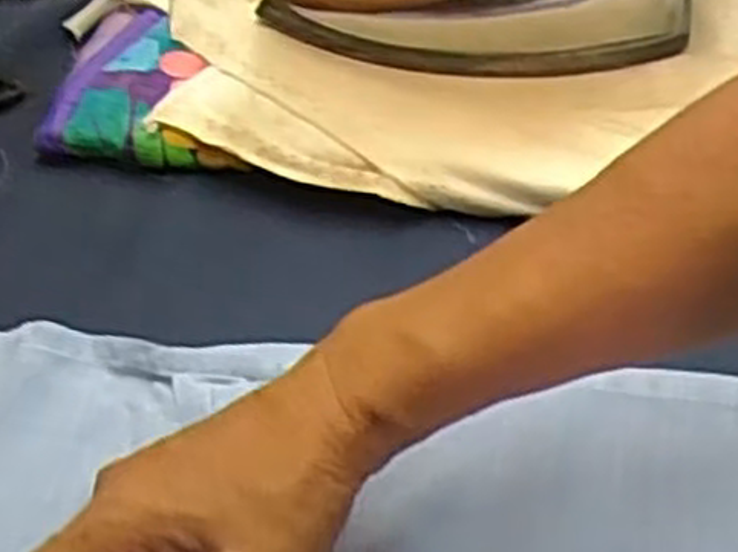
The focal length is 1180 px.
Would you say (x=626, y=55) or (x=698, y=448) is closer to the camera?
(x=698, y=448)

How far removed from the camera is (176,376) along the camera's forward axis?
452 mm

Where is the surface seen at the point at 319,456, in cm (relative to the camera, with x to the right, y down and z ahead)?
(-1.4, 5.2, 33.8)

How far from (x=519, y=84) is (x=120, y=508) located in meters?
0.283

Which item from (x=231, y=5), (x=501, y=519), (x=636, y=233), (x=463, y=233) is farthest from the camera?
(x=231, y=5)

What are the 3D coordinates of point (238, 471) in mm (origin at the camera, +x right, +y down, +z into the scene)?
(-37, 56, 337)

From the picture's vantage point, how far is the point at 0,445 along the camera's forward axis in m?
0.444

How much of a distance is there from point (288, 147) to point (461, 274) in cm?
17.9

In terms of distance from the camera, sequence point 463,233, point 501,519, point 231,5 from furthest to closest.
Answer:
point 231,5
point 463,233
point 501,519

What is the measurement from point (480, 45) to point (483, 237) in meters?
0.091

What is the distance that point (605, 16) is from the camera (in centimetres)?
51.4

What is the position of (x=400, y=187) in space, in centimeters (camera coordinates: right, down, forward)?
(1.3, -3.8, 49.8)

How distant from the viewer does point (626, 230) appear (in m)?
0.326

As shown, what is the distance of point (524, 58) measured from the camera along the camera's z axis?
0.527 metres

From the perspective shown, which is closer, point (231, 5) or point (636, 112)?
point (636, 112)

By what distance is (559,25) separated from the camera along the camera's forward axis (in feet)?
1.696

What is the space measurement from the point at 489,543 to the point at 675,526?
0.210ft

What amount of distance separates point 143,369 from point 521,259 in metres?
0.180

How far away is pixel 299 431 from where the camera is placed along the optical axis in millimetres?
339

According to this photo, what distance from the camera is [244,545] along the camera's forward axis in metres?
0.331

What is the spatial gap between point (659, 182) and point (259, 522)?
14.6 cm

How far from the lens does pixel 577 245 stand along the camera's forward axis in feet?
1.091

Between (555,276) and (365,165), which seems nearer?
(555,276)
